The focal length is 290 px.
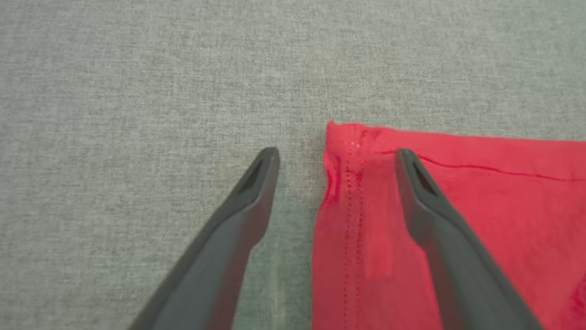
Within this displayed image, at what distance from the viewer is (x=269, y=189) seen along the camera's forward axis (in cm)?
9.2

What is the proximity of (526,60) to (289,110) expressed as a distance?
134 millimetres

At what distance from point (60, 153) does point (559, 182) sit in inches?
8.72

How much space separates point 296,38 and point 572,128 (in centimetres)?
15.0

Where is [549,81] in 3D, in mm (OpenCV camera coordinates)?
(139, -44, 136)

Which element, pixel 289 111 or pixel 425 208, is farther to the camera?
pixel 289 111

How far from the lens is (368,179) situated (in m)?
0.12

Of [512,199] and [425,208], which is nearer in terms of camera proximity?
[425,208]

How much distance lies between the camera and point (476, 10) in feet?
0.48

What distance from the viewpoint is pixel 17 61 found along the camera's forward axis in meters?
0.13

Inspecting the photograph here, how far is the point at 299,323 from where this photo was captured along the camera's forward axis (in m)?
0.11

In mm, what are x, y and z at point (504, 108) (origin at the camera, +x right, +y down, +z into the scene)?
(106, -28, 131)

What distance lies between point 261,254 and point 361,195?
1.80 inches

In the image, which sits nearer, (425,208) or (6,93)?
(425,208)

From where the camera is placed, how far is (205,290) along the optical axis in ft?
0.21

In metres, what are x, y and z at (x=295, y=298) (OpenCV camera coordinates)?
(0.001, 0.050, 0.113)

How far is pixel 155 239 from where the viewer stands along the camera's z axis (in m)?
0.12

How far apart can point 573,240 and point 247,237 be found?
145mm

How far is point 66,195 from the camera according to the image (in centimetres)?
12.0

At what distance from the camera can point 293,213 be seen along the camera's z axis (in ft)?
0.39

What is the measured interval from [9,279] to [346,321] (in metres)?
0.12
